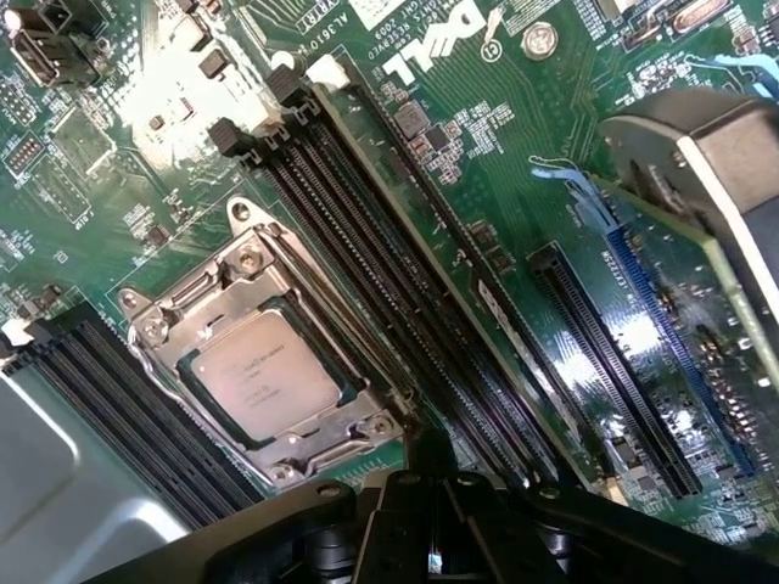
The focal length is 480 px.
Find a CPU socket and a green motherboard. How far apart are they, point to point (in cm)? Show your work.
CPU socket: pixel (256, 343), depth ~ 15.4 cm
Green motherboard: pixel (496, 90), depth ~ 12.2 cm
Offset in the image plane ~ 9.8 cm
Depth offset = 15.4 - 12.2 = 3.2 cm
Straight-line distance = sqrt(offset in the image plane**2 + depth offset**2) = sqrt(9.8**2 + 3.2**2) = 10.3 cm
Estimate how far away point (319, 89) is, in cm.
10.0
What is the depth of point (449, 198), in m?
0.134
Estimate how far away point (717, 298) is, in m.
0.066
